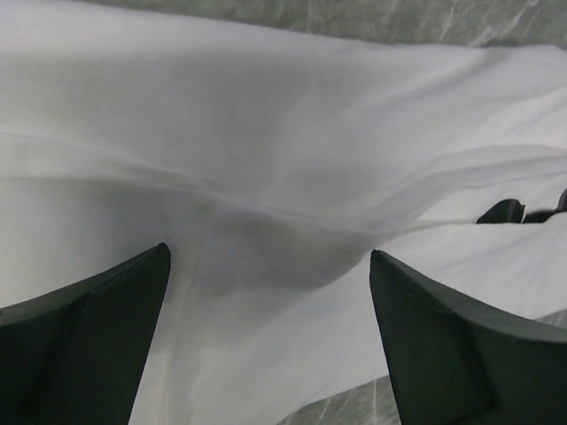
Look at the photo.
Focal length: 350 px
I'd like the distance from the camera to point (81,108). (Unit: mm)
around 130mm

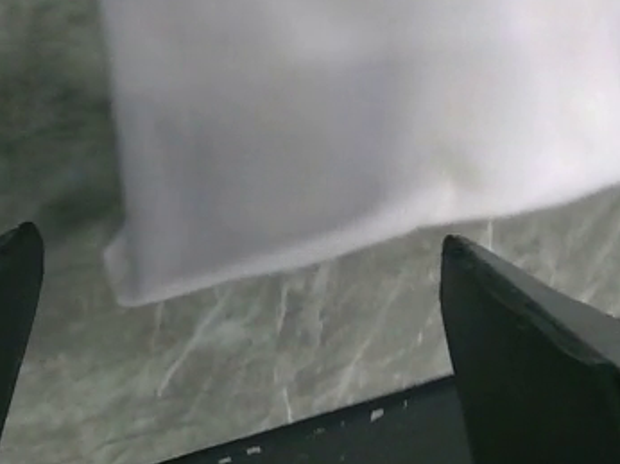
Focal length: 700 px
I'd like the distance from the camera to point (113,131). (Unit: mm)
around 172mm

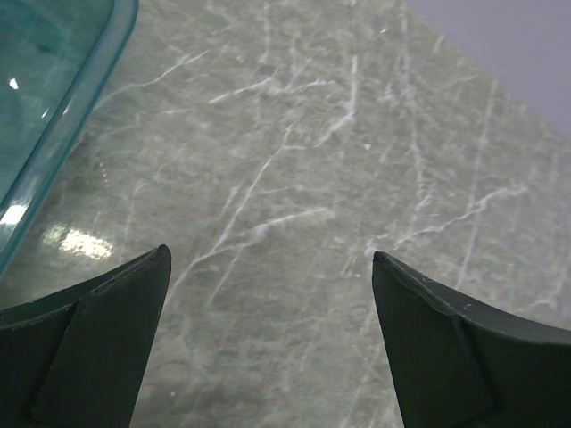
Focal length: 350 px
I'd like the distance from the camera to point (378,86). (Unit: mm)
around 461mm

